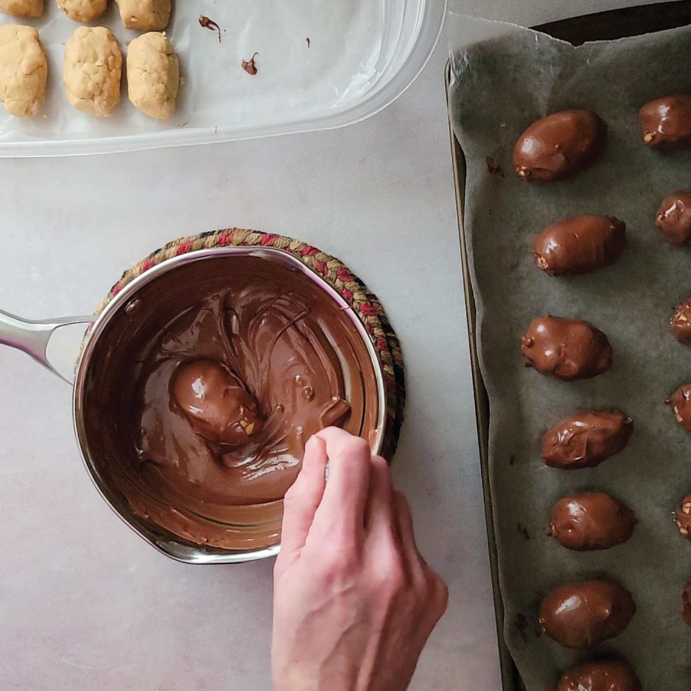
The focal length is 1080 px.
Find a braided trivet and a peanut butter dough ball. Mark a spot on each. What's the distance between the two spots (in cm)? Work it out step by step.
Braided trivet: at (325, 272), depth ≈ 60.0 cm
Peanut butter dough ball: at (93, 70), depth ≈ 60.0 cm
Difference across the image ≈ 17.1 cm
Depth difference = 60.0 - 60.0 = 0.0 cm
Total distance = √(difference across the image² + depth difference²) = √(17.1² + 0.0²) = 17.1 cm
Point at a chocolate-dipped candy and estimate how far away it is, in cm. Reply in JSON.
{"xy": [586, 612], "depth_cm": 56.6}
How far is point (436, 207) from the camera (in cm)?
61.1
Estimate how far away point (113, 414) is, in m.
0.584
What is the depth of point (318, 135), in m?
0.616
